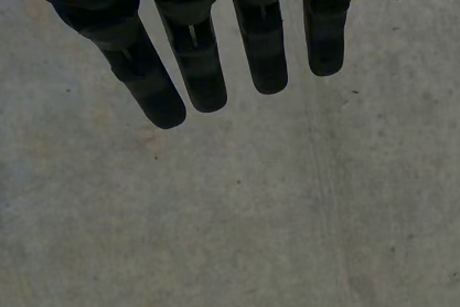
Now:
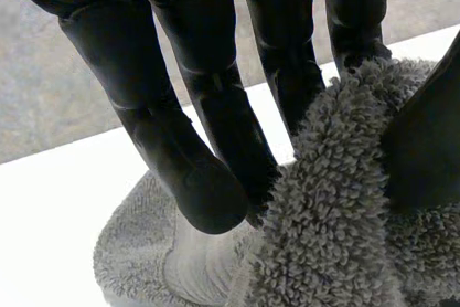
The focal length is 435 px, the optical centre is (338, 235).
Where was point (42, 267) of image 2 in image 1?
out of view
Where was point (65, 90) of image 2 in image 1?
out of view
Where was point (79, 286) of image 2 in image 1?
out of view
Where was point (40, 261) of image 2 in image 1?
out of view
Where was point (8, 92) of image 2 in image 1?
out of view
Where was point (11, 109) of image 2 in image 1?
out of view
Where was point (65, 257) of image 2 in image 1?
out of view
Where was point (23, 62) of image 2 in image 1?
out of view
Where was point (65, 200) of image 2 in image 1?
out of view
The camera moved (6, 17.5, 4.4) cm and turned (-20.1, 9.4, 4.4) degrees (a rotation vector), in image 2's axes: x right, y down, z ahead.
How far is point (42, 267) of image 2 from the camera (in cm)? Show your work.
Same point in image 1: out of view, so can't triangulate
Depth: about 38.3 cm
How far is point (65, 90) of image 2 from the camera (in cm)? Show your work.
Same point in image 1: out of view, so can't triangulate
Depth: about 62.3 cm
